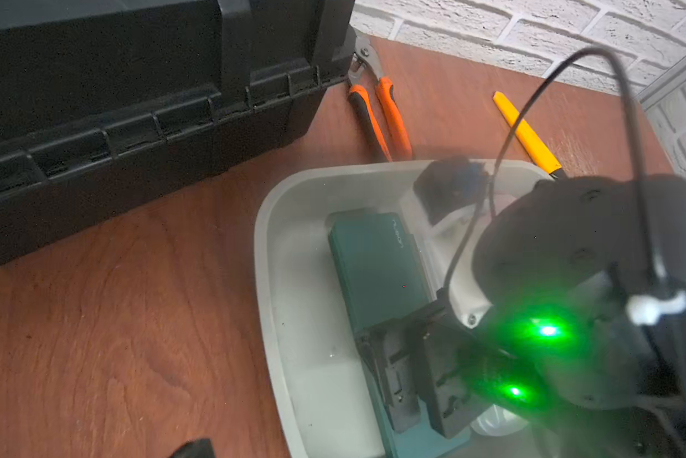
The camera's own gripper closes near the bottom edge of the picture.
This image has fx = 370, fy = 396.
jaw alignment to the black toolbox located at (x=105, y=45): Left by 0.130 metres / up by 0.085 metres
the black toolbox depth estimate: 0.169 metres
